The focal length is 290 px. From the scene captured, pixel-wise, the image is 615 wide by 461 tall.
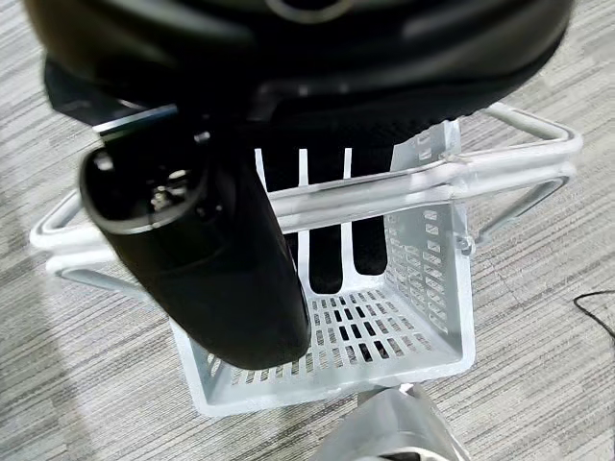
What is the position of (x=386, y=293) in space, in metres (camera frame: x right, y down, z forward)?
(0.108, 0.074, 0.391)

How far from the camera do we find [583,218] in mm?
596

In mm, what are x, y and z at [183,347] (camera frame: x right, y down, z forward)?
(-104, 91, 244)

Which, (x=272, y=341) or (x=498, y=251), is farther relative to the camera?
(x=498, y=251)

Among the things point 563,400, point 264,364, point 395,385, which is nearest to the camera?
point 264,364

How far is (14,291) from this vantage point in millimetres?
673

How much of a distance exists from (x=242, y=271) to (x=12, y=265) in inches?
36.63

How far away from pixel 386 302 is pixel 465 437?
404 millimetres

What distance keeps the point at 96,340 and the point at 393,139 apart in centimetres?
78.4

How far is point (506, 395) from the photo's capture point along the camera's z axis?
56.0cm

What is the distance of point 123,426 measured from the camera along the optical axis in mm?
606

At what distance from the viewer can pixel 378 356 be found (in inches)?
11.29

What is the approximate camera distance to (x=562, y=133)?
145 mm

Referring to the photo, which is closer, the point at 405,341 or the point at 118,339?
the point at 405,341

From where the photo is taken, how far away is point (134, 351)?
63.1cm

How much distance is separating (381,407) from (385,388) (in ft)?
0.054

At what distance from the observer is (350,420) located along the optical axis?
0.259m

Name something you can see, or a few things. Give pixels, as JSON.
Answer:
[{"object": "wire handles", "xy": [423, 178]}]
